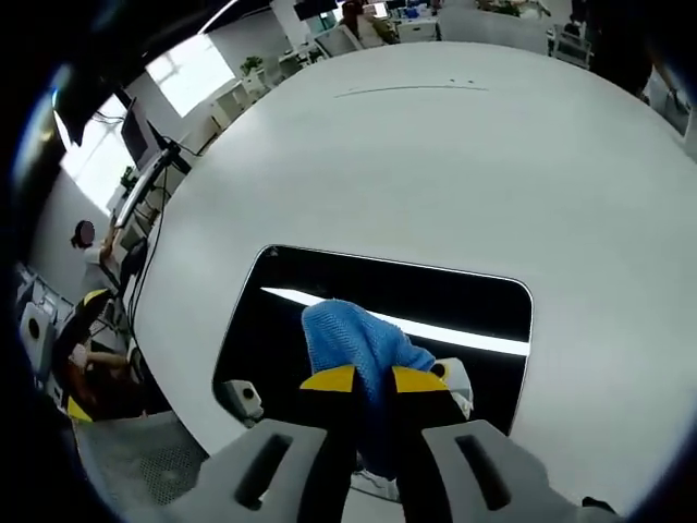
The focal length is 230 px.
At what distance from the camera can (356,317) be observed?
0.112 m

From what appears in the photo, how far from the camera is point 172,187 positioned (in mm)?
1926

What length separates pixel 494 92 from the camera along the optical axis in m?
0.242

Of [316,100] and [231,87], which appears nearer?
[316,100]

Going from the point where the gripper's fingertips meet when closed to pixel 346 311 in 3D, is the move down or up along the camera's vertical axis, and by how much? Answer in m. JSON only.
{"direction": "up", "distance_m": 0.033}

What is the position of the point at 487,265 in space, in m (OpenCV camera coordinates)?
(0.086, 0.000, 0.138)

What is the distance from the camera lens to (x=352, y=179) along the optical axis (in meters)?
0.215

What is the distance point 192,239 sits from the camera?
0.279 meters

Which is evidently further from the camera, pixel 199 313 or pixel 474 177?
pixel 199 313

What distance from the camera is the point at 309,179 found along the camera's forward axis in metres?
0.236

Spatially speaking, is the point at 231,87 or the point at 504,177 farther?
the point at 231,87

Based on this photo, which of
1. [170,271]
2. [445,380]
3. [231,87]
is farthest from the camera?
[231,87]

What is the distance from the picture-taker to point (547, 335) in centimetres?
10.5

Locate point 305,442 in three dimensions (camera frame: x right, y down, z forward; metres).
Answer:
(-0.016, 0.052, 0.051)

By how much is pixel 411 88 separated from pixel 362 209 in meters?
0.283

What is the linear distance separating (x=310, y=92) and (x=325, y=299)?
0.530 meters

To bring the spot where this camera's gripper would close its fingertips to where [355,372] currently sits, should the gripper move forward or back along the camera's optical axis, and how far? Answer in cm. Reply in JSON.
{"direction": "back", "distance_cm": 2.9}

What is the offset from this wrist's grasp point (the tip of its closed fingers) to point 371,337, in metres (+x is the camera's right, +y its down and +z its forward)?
(-0.006, -0.021, -0.021)

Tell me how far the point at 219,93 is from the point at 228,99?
0.259m

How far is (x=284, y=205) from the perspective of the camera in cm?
22.8

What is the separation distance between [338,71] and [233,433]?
2.630ft

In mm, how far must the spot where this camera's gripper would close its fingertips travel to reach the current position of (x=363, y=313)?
35

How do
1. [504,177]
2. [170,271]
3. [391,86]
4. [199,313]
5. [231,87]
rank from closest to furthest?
[504,177] < [199,313] < [170,271] < [391,86] < [231,87]

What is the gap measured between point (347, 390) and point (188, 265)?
28.9 cm

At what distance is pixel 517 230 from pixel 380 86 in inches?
14.34

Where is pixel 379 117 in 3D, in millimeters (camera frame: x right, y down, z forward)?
(26, -202, 265)

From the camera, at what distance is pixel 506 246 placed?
5.48 inches
